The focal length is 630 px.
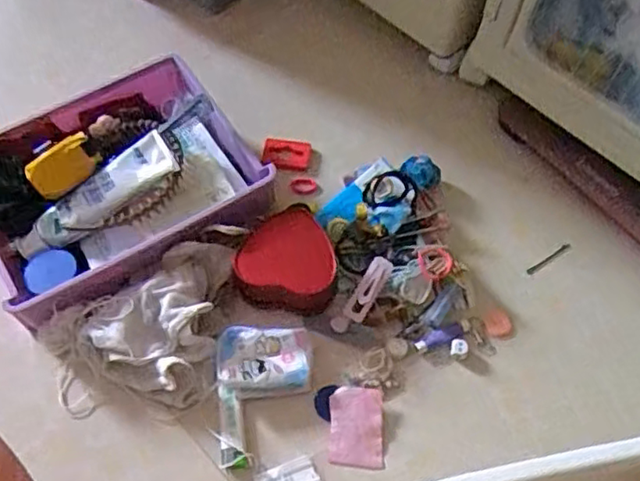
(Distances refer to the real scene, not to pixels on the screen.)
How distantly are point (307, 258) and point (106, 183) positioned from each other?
195 mm

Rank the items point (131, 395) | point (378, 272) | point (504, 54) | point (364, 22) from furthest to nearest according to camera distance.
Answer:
point (364, 22) → point (504, 54) → point (378, 272) → point (131, 395)

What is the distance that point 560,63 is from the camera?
617mm

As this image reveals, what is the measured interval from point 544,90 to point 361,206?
22.0cm

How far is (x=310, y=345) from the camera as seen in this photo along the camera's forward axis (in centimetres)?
55.6

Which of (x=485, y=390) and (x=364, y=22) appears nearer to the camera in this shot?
(x=485, y=390)

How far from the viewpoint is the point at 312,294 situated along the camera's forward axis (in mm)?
565

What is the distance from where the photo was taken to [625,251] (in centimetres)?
62.4

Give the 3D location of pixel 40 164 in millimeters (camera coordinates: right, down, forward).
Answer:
(-251, -69, 556)

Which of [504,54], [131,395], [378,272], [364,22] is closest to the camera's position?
[131,395]

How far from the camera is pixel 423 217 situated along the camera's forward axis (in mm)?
612

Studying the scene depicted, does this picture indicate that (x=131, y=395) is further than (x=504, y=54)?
No

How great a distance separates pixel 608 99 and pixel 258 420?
0.430m

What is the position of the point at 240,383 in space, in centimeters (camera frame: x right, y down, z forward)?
(-6.9, 12.3, 53.3)

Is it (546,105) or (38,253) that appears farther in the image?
(546,105)

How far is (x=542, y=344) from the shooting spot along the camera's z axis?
0.580 m

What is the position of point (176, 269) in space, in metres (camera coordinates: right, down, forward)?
(-0.127, 0.026, 0.548)

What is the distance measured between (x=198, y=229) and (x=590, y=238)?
0.380m

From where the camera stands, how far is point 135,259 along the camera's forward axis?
0.553 meters

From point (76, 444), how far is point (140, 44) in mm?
617

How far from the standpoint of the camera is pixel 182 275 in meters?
0.549

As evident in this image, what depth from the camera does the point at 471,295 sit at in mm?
589

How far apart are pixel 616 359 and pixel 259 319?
0.324m
